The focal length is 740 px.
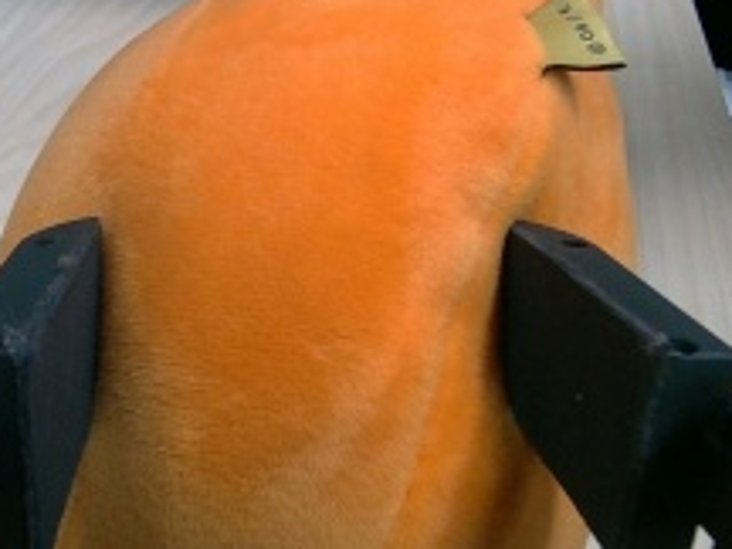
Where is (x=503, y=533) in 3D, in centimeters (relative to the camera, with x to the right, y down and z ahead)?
(1.6, 3.1, 9.4)

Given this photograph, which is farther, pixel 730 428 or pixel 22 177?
pixel 22 177

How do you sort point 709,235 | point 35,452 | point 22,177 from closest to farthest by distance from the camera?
point 35,452, point 22,177, point 709,235

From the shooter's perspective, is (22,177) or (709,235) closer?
(22,177)

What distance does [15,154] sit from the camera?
0.744 ft

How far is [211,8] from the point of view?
0.338ft

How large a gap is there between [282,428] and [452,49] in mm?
53

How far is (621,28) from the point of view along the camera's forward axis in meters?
0.373

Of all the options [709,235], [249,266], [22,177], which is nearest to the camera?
[249,266]

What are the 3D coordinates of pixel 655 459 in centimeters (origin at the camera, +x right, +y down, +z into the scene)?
(2.7, 1.7, 7.7)

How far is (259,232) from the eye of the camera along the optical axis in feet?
0.283

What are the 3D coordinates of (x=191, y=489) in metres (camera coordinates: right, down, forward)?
(-0.019, 0.024, 0.081)

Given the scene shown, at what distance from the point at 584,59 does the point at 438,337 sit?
45 mm

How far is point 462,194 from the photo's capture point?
0.301ft

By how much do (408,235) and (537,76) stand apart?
3.1cm

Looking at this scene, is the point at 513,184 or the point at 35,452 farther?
the point at 513,184

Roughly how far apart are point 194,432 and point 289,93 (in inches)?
1.67

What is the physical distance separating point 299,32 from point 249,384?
1.83 inches

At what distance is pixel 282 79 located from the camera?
0.092 meters

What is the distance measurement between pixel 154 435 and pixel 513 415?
0.044 meters

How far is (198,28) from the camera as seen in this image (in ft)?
0.326

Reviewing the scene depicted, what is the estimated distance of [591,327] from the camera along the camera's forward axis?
0.273 feet

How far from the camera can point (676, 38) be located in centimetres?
37.6
